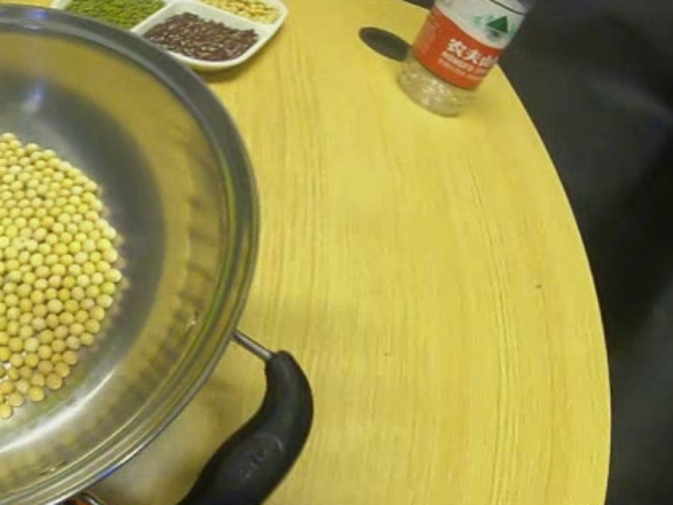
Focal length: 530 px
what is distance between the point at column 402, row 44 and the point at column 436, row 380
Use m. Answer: Around 0.362 meters
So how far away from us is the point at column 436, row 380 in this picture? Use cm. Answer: Around 25.8 centimeters
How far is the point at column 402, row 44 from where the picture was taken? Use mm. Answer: Around 473 millimeters
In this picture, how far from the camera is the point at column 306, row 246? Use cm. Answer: Around 27.3 centimeters
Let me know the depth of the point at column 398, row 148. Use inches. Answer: Around 14.1 inches
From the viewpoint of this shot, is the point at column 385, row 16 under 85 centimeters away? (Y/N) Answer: Y
